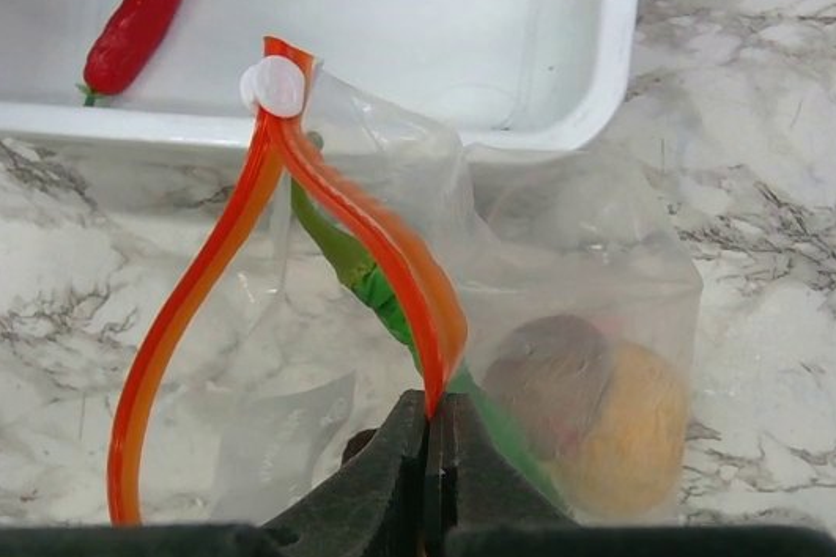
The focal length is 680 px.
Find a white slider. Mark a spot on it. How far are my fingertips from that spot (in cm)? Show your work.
Where the fingertips would meet: pixel (436, 405), depth ≈ 14.9 cm
White slider: pixel (273, 85), depth ≈ 16.7 cm
Ahead = object depth − fingertip depth = 16.7 − 14.9 = 1.8 cm
Right of the fingertips ≈ -4.1 cm
Down from the fingertips ≈ -7.6 cm
Distance = √(ahead² + right² + down²) = √(1.8² + (-4.1)² + (-7.6)²) = 8.8 cm
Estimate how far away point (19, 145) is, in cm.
48.6
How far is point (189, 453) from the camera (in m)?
0.451
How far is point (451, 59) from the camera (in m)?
0.444
